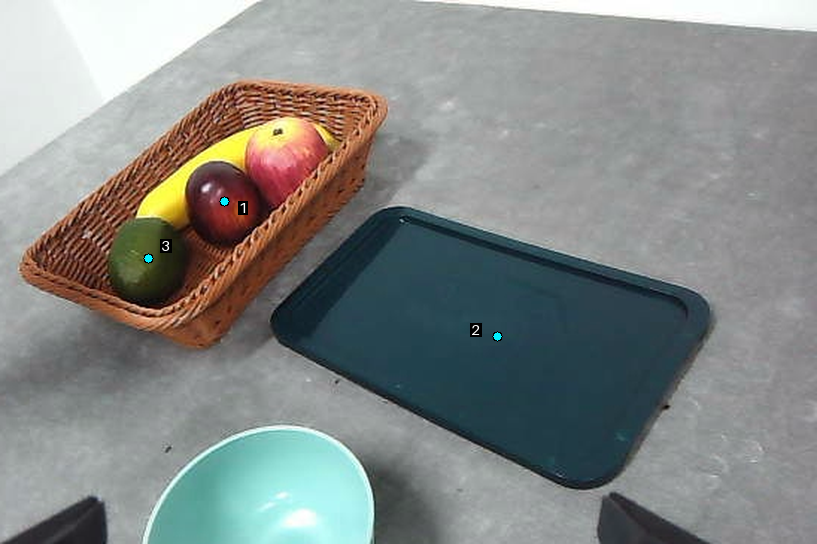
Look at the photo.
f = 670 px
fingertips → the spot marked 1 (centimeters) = 44.5
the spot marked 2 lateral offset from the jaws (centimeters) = right 9.7
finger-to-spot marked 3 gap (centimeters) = 43.0
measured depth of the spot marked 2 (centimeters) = 45.0
